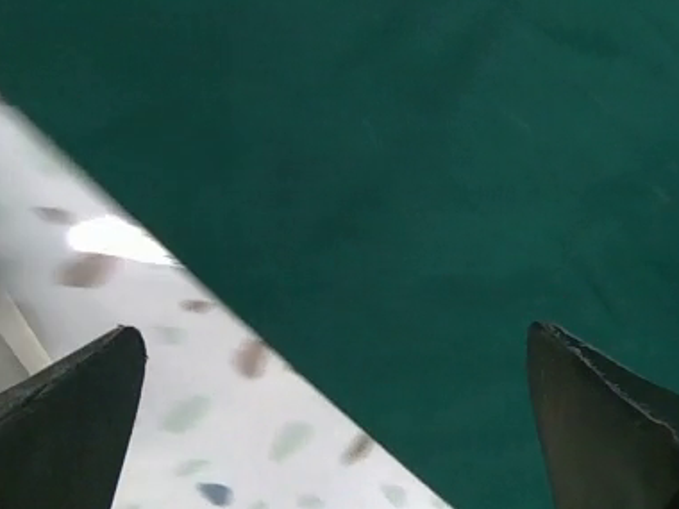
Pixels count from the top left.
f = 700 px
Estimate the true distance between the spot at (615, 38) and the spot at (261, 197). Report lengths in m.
0.176 m.
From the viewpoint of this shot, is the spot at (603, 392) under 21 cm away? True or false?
True.
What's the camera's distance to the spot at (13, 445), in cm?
9.5 cm.
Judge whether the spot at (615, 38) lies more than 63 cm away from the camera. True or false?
False.
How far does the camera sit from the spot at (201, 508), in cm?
30.0 cm.
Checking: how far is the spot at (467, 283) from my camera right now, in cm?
31.3 cm.
